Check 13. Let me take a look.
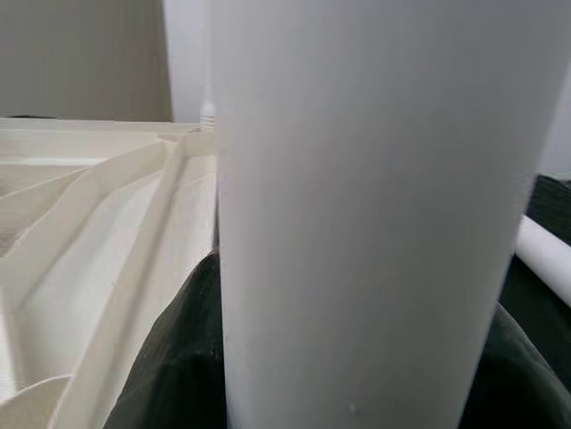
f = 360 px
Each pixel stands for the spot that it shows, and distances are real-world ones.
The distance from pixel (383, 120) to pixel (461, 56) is 1.1cm.
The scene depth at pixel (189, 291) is 7.0cm.
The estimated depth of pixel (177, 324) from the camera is 6.3cm.
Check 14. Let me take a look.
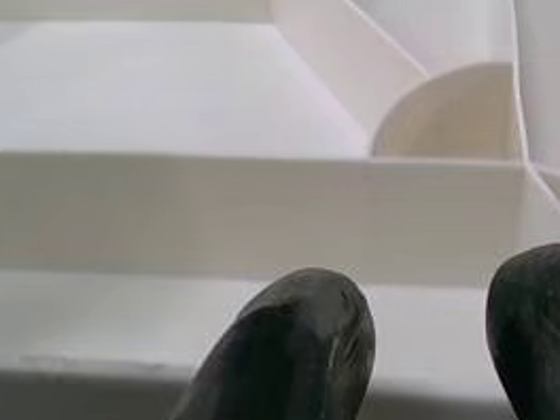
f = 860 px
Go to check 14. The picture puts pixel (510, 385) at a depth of 8.9cm.
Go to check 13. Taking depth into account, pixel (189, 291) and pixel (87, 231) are 29.3cm apart.
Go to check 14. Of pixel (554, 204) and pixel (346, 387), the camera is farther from pixel (554, 204).
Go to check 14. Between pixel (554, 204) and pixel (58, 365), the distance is 9.0cm.
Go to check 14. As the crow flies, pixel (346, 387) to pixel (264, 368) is 1.1cm.
